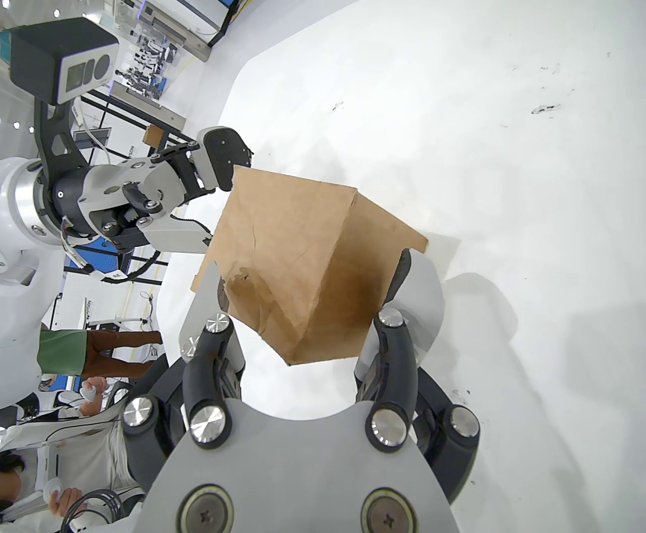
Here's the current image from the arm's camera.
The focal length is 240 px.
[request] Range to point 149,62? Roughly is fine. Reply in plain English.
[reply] In this image, the depth of point 149,62 is roughly 352 centimetres.
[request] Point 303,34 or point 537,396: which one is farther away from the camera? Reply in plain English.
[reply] Given point 303,34 and point 537,396, the farther one from the lens is point 303,34.
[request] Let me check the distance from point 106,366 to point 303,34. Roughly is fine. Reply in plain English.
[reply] The direct distance between point 106,366 and point 303,34 works out to 233 centimetres.
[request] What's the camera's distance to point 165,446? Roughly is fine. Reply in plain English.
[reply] Along the camera's viewing axis, point 165,446 is 6 centimetres out.
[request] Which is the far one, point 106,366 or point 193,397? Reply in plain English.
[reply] Between point 106,366 and point 193,397, the more distant from the lens is point 106,366.
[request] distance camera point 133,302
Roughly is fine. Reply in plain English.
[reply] The distance from the camera to point 133,302 is 300 centimetres.
